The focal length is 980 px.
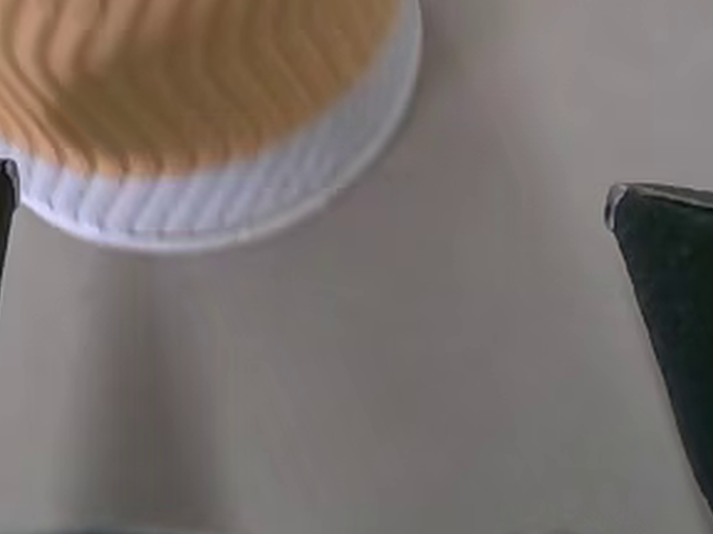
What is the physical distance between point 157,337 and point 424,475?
0.041 meters

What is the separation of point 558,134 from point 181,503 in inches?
2.95

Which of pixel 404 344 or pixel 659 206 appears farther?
pixel 404 344

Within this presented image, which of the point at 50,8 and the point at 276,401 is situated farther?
the point at 276,401

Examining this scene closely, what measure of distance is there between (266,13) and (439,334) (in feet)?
0.175

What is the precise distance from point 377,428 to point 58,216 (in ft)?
0.181

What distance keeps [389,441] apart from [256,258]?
0.032 m

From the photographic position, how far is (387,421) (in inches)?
5.27

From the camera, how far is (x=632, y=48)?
0.153m

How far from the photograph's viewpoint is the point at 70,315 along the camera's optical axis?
0.139 metres

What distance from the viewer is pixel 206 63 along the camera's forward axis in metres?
0.106

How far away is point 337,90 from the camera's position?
0.417 ft

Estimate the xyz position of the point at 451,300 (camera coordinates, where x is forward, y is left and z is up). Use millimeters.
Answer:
(140, -13, -4)

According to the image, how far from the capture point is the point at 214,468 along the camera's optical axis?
0.433 feet

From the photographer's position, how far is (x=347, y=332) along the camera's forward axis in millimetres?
138

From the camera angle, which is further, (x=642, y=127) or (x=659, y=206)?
(x=642, y=127)

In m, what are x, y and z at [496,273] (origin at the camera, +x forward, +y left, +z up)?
(0.141, -0.019, 0.000)

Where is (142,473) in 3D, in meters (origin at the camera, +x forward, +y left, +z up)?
(0.132, 0.029, -0.027)

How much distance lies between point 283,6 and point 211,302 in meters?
0.050

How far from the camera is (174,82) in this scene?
0.108 m

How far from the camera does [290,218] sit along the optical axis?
0.144 m
